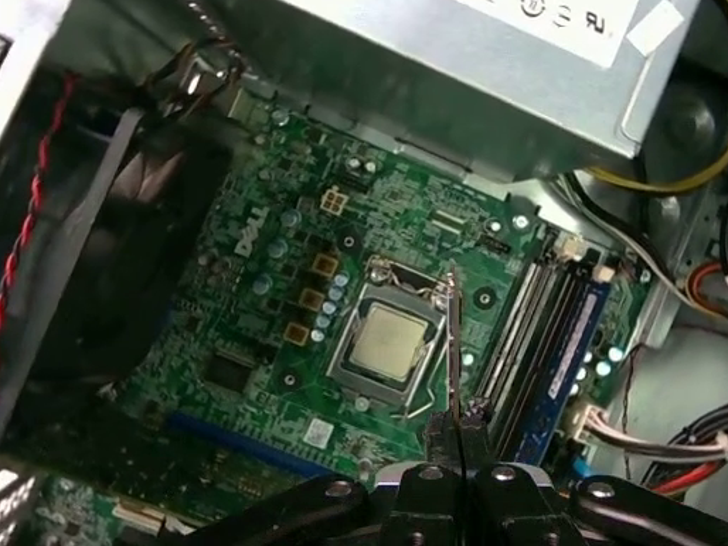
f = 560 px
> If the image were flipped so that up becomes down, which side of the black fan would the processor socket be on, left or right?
right
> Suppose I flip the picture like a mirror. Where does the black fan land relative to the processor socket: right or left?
right
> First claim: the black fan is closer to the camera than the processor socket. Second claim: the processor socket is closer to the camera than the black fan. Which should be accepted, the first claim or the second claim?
the first claim
